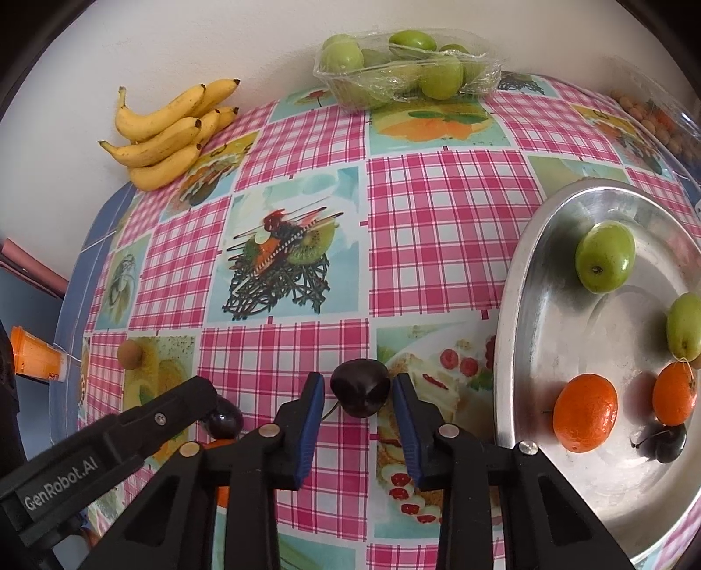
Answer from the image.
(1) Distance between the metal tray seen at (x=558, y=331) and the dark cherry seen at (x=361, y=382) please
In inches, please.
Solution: 4.2 inches
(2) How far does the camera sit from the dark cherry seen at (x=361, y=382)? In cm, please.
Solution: 11.5 centimeters
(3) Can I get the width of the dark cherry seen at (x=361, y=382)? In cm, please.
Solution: 2.6 centimeters
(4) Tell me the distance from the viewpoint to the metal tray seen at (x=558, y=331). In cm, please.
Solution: 11.4 centimeters
